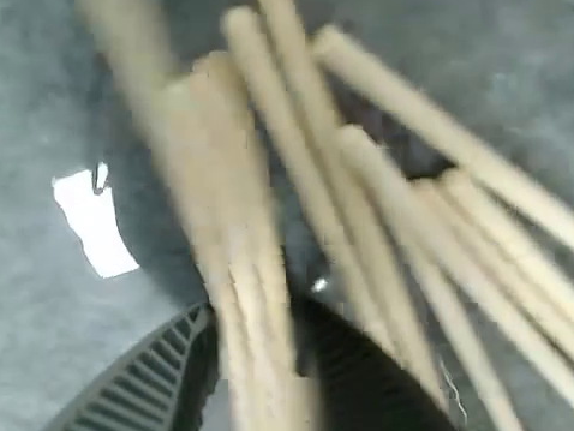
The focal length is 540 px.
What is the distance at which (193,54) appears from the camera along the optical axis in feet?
0.272

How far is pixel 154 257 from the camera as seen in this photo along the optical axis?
104mm

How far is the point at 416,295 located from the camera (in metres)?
0.115

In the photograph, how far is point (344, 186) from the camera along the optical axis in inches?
3.84

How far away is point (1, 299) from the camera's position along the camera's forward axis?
0.348ft

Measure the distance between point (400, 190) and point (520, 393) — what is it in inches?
2.64

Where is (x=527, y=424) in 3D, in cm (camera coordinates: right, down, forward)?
(6.1, 5.3, 13.9)

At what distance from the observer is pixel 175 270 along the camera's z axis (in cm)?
10.4

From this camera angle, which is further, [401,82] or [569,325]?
[569,325]

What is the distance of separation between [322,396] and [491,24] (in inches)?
2.62

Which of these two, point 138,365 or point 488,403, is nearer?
point 138,365

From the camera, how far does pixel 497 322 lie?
0.373 feet

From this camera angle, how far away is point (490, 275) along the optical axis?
10.9 cm

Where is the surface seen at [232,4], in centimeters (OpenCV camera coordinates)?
(-0.8, -3.2, 8.2)

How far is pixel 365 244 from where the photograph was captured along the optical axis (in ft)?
0.339

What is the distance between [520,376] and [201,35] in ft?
0.337

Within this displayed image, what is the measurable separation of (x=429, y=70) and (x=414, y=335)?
5.5cm

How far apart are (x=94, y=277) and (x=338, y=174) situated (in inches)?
2.03

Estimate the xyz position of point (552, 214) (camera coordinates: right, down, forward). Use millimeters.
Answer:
(50, 0, 105)

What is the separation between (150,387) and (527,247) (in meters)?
0.076

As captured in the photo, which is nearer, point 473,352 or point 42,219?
point 42,219
